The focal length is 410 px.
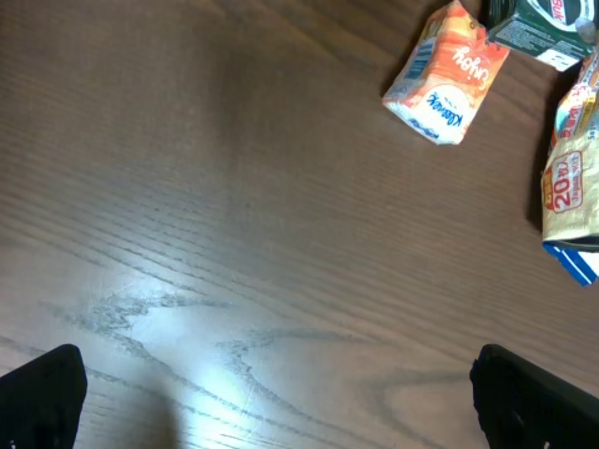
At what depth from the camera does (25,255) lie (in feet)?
0.835

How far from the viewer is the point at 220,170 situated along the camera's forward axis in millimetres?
269

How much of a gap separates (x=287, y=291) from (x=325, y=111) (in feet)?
0.418

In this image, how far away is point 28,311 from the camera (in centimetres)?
26.0

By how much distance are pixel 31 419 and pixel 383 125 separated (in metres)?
0.260

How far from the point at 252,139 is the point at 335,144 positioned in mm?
56

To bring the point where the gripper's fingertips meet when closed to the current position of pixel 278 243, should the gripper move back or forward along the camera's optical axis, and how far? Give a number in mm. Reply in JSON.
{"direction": "forward", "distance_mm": 189}

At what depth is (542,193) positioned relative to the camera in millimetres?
290

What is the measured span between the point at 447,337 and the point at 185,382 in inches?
7.90

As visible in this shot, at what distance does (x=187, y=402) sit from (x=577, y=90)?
34.9 cm

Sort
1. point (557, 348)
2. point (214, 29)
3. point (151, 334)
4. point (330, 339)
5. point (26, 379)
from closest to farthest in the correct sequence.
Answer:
point (26, 379) → point (214, 29) → point (151, 334) → point (330, 339) → point (557, 348)

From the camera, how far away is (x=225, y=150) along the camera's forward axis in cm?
26.7

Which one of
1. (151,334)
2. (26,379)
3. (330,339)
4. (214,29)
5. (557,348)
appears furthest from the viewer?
(557,348)

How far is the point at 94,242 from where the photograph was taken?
26.1cm

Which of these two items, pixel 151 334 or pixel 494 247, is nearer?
pixel 151 334

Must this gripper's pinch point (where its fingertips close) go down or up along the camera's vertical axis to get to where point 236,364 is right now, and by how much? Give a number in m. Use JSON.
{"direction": "down", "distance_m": 0.068}

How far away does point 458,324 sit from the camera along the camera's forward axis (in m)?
0.319

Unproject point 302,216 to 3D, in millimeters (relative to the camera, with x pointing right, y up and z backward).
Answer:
(2, 6, -284)

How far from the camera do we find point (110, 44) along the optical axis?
0.245 m

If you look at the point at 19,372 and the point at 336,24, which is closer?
the point at 19,372

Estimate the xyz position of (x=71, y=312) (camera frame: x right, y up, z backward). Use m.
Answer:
(-0.155, -0.060, -0.265)

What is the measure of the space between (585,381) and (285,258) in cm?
27.6

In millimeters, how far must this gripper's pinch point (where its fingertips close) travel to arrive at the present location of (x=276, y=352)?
210

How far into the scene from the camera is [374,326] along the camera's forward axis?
0.307 m

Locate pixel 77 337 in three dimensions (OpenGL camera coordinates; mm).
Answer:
(-153, -78, -269)

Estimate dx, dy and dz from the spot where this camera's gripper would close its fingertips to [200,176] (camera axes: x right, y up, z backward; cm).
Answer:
(-6.0, 6.6, -17.2)

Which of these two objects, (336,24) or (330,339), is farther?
(330,339)
